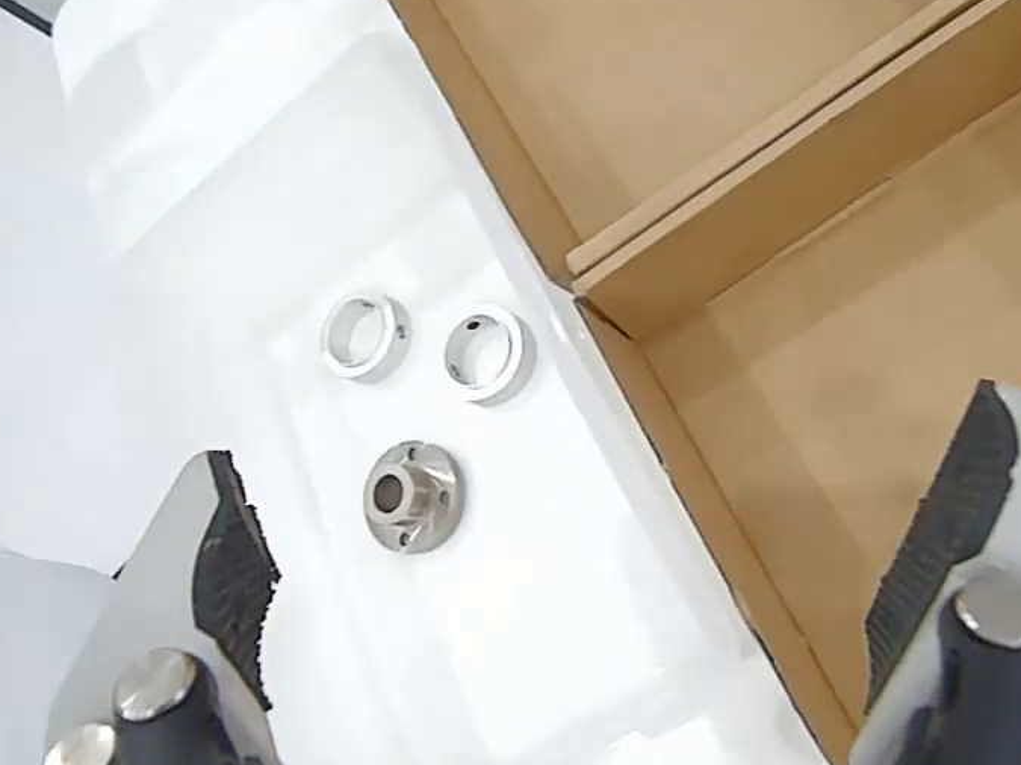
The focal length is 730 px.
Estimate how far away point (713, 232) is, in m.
0.281
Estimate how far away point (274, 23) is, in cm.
48.4
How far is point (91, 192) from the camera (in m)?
0.528
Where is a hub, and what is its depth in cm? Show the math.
Pixel: (413, 496)
Edge pixels: (413, 442), (413, 554)
Size in the image = 554 - 442 = 112 px
True size: about 5.5 cm
Depth = focal length * true size / size in the image = 730 * 5.5 / 112 = 35.8 cm
